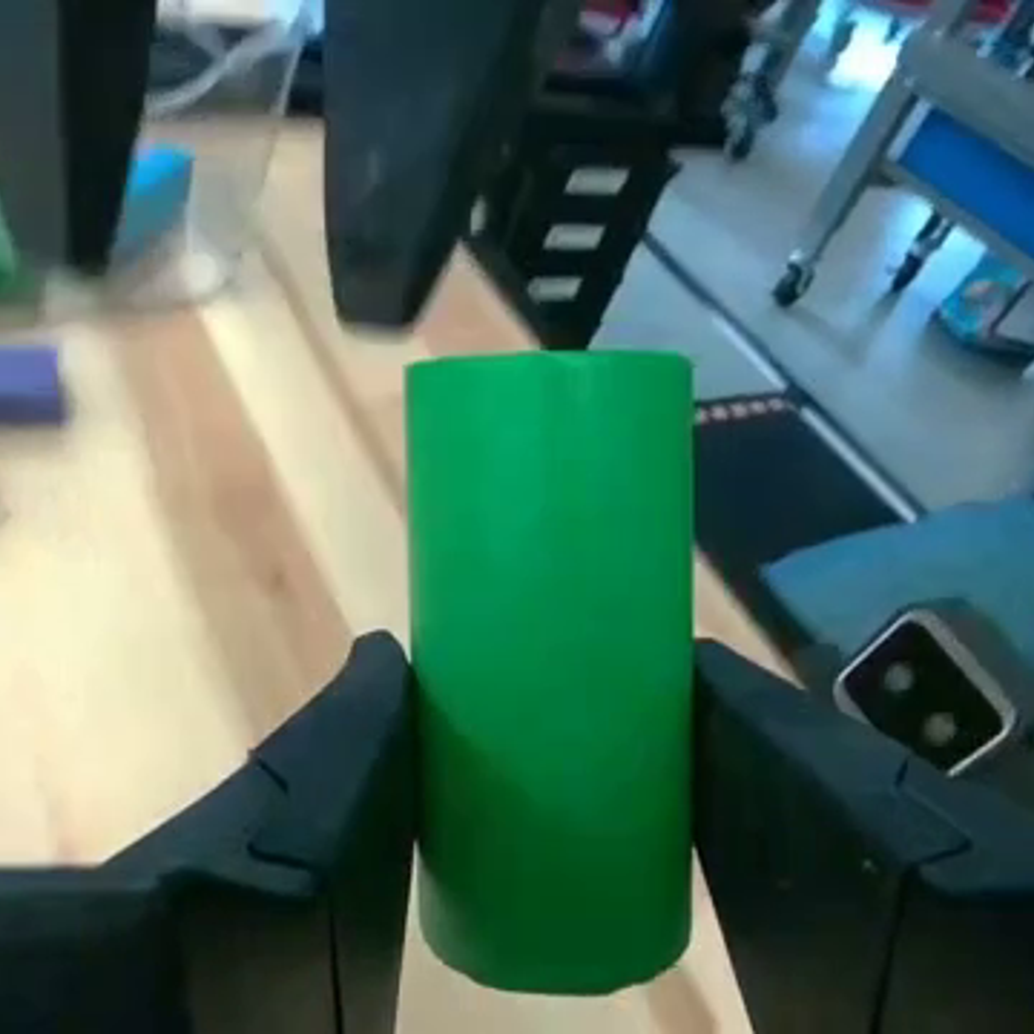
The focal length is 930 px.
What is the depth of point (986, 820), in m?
0.064
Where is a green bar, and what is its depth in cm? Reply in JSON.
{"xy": [552, 429], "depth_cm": 8.2}
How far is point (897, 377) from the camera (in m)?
2.215
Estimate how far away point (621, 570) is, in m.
0.083
